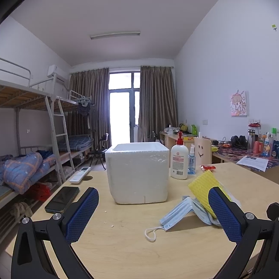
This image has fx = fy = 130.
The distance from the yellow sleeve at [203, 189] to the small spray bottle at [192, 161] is 0.316 metres.
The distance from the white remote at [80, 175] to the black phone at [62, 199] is 0.199 metres.
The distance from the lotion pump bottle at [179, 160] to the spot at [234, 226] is 0.466 metres.
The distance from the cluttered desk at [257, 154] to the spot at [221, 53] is 1.538 metres.
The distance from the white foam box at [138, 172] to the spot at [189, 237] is 0.207 metres.
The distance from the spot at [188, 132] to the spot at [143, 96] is 1.678 metres.
